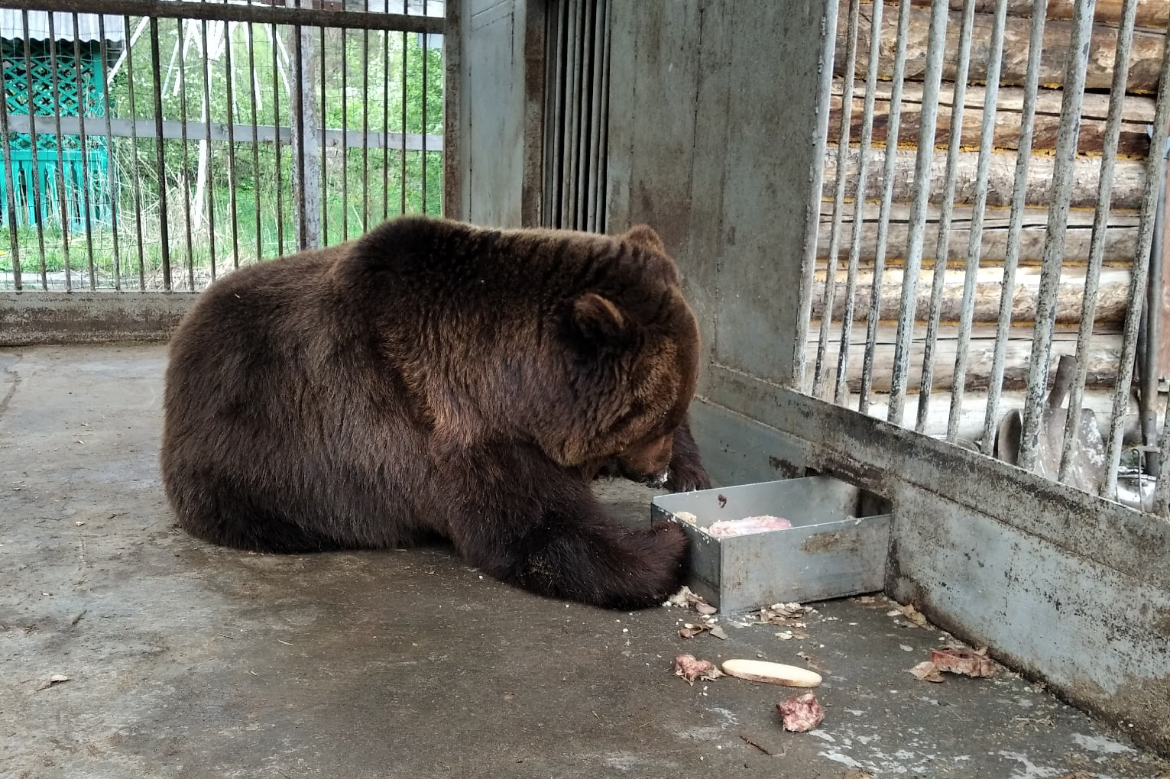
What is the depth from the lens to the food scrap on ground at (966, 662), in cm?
310.7
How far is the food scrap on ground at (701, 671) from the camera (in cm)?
300.8
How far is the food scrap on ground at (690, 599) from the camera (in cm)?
352.3
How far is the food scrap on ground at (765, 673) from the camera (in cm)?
298.4
